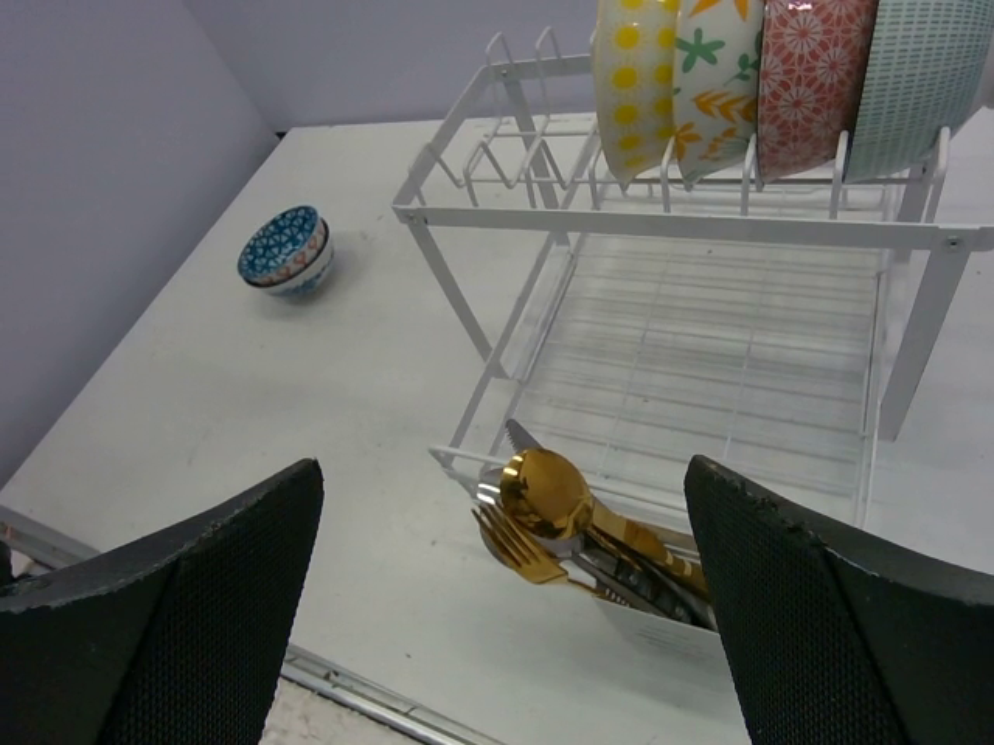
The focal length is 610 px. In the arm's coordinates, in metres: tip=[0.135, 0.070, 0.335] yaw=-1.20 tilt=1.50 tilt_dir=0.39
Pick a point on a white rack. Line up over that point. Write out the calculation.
White rack: pixel (705, 318)
Going straight down, the gripper lands at: (662, 680)
Error right in the picture ≈ 0.081 m
Error up in the picture ≈ 0.296 m
Picture right, in the arm's axes = (cos(yaw), sin(yaw)) = (cos(-1.20), sin(-1.20)) = (0.362, -0.932)
Picture up, in the arm's axes = (-sin(yaw), cos(yaw)) = (0.932, 0.362)
Move = error right × picture right + error up × picture up = 0.081 × (0.362, -0.932) + 0.296 × (0.932, 0.362) = (0.305, 0.032) m
Target = tip + move = (0.135, 0.070) + (0.305, 0.032) = (0.440, 0.102) m
Length of the move = √(0.305² + 0.032²) = 0.307 m
Lined up already (within 0.02 m)? 0.307 ≥ 0.02, so no
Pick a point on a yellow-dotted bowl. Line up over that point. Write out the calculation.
Yellow-dotted bowl: pixel (637, 30)
Going straight down, the gripper lands at: (662, 680)
Error right in the picture ≈ 0.056 m, after correcting for the viewing angle (in raw pixels, the point is left of the landing spot)
Error up in the picture ≈ 0.194 m
Picture right, in the arm's axes = (cos(yaw), sin(yaw)) = (cos(-1.20), sin(-1.20)) = (0.362, -0.932)
Picture up, in the arm's axes = (-sin(yaw), cos(yaw)) = (0.932, 0.362)
Move = error right × picture right + error up × picture up = 0.056 × (0.362, -0.932) + 0.194 × (0.932, 0.362) = (0.201, 0.018) m
Target = tip + move = (0.135, 0.070) + (0.201, 0.018) = (0.336, 0.088) m
Length of the move = √(0.201² + 0.018²) = 0.202 m
Lined up already (within 0.02 m)? 0.202 ≥ 0.02, so no
